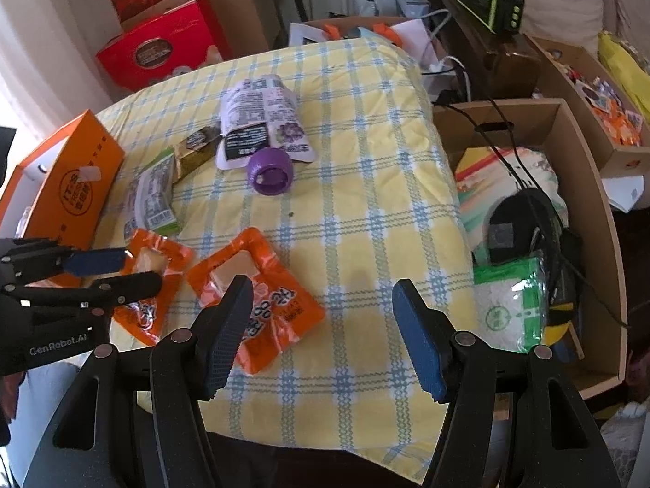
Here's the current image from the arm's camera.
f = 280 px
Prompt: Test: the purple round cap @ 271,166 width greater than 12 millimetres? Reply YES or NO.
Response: YES

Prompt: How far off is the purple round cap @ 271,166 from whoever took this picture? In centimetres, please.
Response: The camera is separated from the purple round cap @ 271,166 by 17 centimetres.

